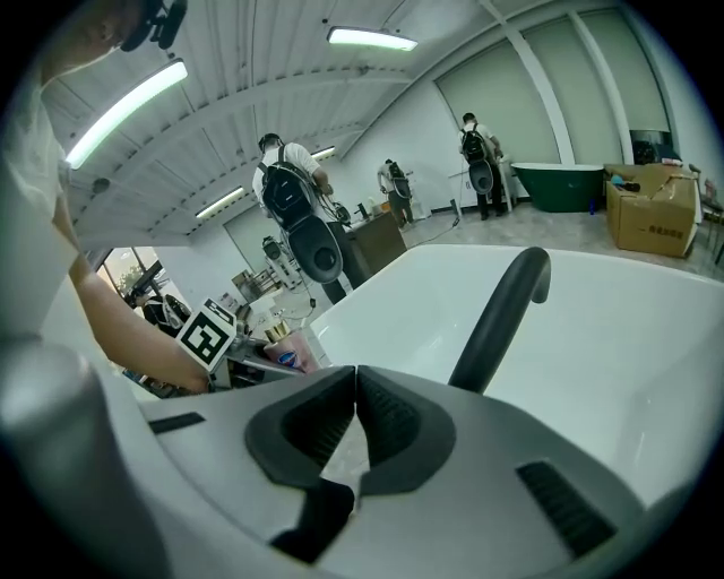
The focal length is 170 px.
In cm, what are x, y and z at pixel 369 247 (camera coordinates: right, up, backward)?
(8.3, 34.1, -150.3)

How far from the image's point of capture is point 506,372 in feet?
1.83

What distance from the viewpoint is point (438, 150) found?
105.76 inches

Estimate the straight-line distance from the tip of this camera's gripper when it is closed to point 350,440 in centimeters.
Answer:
98.2

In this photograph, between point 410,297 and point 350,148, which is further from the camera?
point 350,148

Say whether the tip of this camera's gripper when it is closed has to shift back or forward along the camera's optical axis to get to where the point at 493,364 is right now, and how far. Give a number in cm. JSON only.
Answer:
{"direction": "back", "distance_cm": 2.0}

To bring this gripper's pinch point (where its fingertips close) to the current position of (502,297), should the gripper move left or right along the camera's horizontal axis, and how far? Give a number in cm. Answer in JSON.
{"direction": "right", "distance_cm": 10.1}

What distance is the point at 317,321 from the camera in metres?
0.76

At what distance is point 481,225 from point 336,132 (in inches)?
153.91

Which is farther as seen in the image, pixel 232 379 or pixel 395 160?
pixel 395 160

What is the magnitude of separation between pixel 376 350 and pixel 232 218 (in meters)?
5.17

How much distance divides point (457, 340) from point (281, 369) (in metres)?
0.89

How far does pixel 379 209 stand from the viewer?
5.194 ft

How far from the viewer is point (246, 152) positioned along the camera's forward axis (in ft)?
7.73

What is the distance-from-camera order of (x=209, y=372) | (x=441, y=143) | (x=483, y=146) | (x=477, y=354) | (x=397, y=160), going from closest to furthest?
(x=477, y=354) < (x=209, y=372) < (x=483, y=146) < (x=441, y=143) < (x=397, y=160)

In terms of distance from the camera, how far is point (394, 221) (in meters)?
1.58

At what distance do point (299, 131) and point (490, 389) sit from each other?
15.008ft

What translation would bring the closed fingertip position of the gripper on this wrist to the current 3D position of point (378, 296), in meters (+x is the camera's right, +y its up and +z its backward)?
(0.100, -0.007, -0.747)

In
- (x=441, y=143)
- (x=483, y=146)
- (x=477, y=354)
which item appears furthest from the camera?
(x=441, y=143)

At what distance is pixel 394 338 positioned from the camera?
2.844 ft

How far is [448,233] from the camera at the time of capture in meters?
2.42

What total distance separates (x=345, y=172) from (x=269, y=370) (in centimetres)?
585.8

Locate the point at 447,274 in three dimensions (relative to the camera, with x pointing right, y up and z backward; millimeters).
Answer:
(459, 57, -838)

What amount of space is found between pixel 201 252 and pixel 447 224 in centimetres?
594.9

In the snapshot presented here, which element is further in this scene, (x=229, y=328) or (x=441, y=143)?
(x=441, y=143)

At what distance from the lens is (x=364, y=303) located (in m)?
0.82

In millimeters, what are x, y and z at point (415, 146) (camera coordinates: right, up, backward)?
(1197, 2983, -2973)
